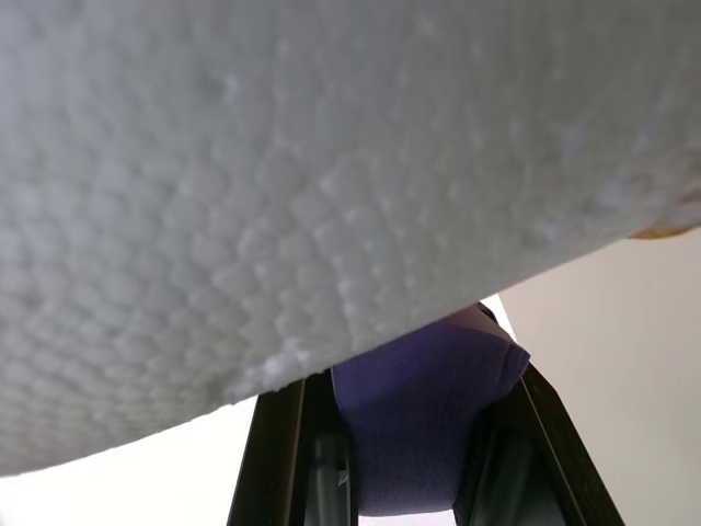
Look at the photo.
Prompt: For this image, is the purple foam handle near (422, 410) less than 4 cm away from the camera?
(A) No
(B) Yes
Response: A

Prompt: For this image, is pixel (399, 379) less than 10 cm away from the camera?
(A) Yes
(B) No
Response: A

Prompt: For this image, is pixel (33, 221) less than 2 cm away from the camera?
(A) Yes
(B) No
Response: B

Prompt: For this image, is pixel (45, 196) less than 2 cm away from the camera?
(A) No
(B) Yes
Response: A

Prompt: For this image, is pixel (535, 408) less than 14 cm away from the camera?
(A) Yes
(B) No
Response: A

